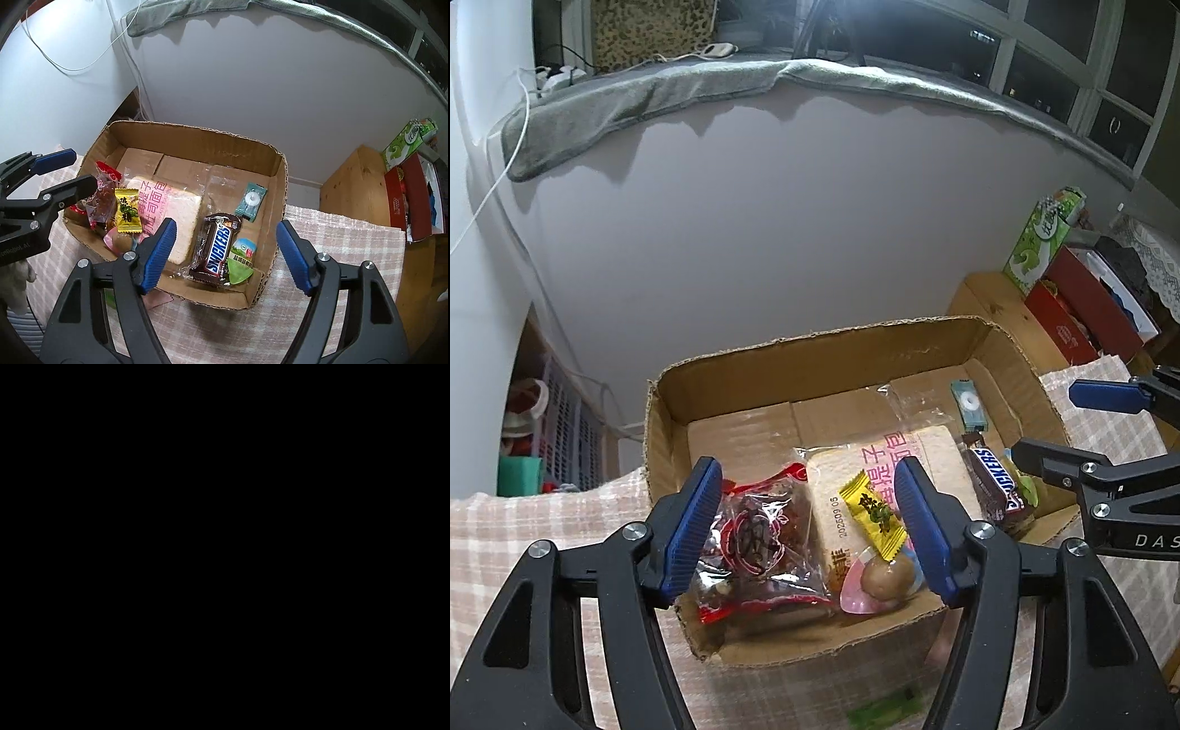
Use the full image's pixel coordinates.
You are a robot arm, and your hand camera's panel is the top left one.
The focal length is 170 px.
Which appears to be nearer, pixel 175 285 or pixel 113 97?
pixel 175 285

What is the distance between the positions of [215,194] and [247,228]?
0.189ft

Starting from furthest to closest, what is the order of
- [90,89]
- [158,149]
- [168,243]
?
[90,89], [158,149], [168,243]

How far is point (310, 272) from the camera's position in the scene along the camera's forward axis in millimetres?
65

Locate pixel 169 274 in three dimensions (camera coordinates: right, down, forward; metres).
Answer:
(-0.062, 0.109, 0.163)

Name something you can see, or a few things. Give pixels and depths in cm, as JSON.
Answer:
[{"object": "open cardboard box", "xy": [196, 134], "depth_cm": 20.2}, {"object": "checked cloth", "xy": [336, 237], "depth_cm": 18.9}, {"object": "bread packet", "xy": [174, 201], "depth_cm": 17.5}]

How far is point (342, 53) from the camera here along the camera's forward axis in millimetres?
294

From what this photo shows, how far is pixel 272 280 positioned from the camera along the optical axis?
17.4 cm

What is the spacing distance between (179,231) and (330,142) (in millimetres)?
691

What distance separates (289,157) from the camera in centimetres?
79.4

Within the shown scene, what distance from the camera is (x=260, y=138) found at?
725mm

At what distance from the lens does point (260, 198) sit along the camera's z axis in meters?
0.210

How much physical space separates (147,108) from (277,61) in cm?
60.5

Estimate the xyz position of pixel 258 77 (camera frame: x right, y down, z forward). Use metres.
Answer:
(0.105, -0.311, 0.470)

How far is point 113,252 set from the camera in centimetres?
15.8

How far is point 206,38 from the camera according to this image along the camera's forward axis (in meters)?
0.382

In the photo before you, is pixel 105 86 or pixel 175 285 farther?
pixel 105 86

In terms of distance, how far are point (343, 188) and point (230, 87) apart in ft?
2.107
